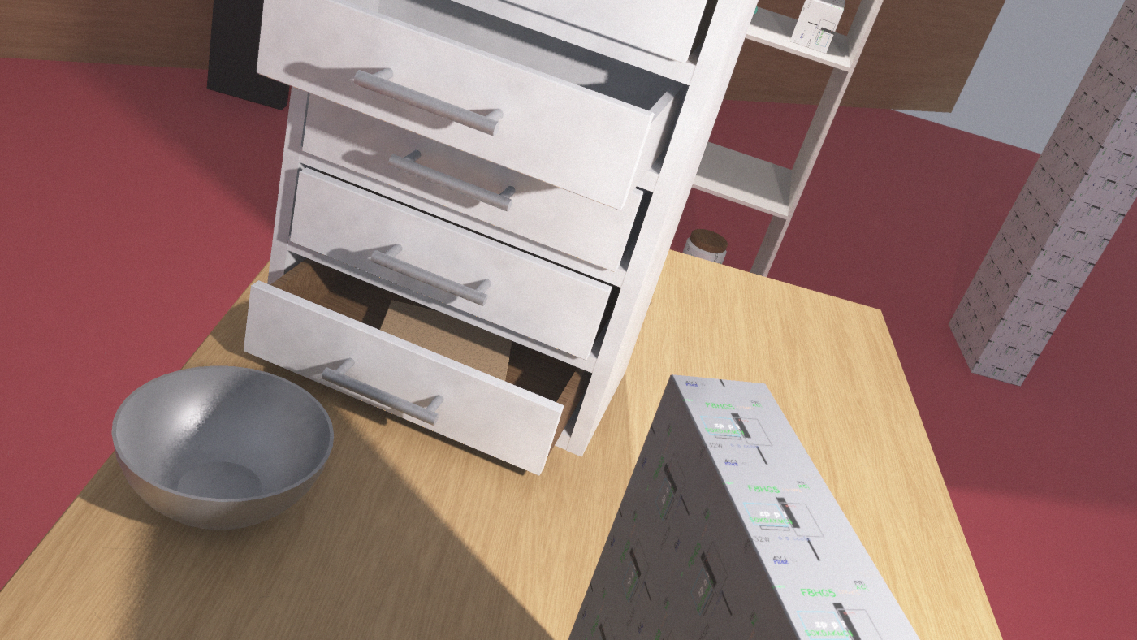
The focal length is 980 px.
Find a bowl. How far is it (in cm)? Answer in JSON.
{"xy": [221, 445], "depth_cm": 83.0}
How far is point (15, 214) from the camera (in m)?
2.189
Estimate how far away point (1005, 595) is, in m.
1.972
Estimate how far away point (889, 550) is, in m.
0.964
